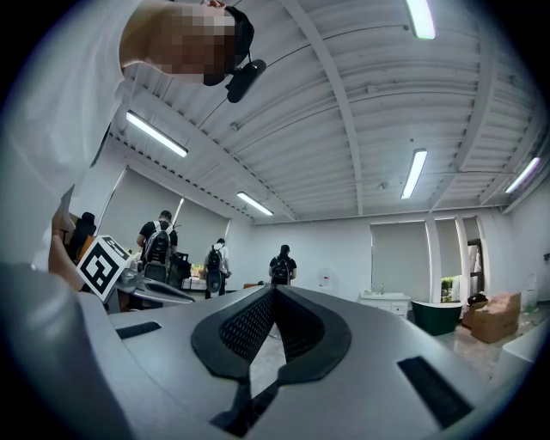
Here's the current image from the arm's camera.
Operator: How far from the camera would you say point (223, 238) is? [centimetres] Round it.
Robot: Its depth is about 416 centimetres.
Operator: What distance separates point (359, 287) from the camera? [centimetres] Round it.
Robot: Estimated at 250 centimetres.
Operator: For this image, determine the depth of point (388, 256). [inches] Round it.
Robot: That's 94 inches.
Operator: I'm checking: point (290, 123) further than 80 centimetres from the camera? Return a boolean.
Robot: True
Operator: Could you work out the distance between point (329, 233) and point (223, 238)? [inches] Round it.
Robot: They're about 131 inches apart.
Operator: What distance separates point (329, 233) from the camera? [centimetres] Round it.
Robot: It's about 343 centimetres away.
